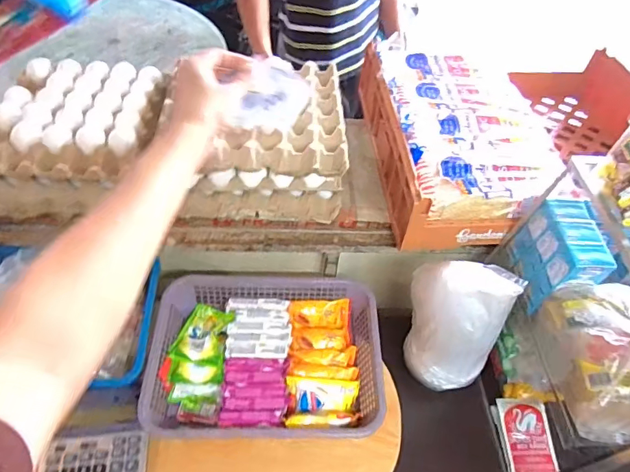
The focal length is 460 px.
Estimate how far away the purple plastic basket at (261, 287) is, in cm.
74.0
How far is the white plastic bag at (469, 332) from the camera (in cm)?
67.7
